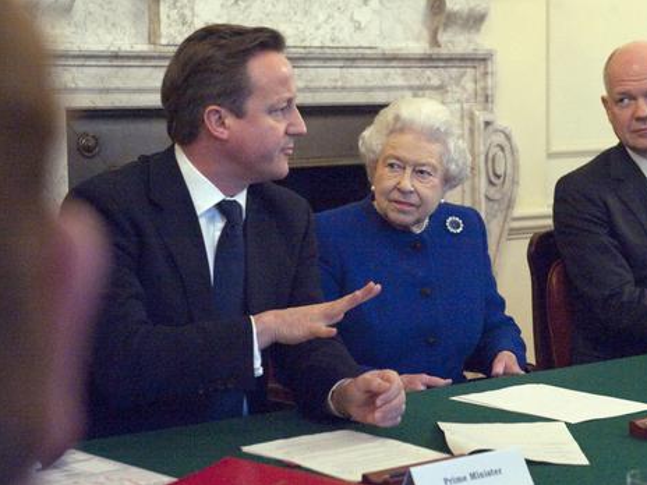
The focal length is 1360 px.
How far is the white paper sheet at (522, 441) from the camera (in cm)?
233.4
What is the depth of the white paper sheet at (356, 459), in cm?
225.8
